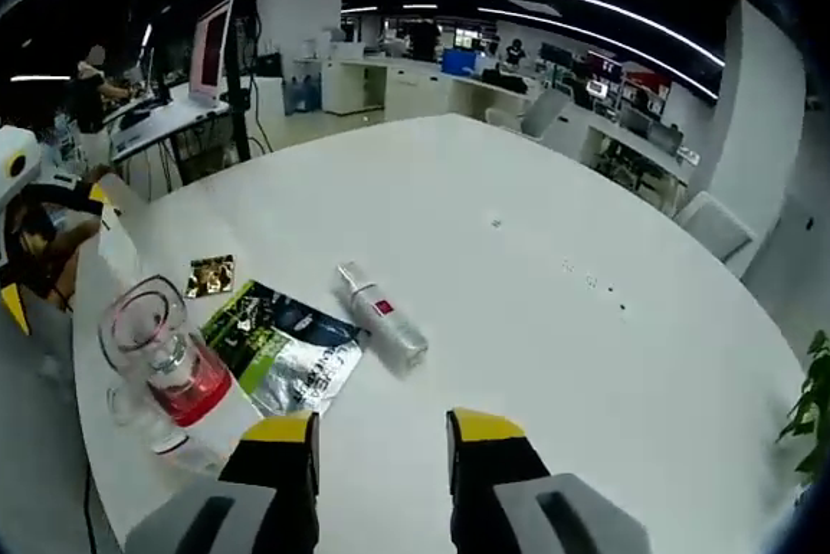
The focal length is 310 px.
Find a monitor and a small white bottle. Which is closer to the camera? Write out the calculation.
Monitor: pixel (206, 75), depth ≈ 48.6 cm
Small white bottle: pixel (400, 346), depth ≈ 24.9 cm
Comparison: 24.9 < 48.6
Closer: small white bottle
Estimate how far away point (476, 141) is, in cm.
73.0
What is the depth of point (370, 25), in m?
3.734
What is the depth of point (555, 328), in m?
0.296
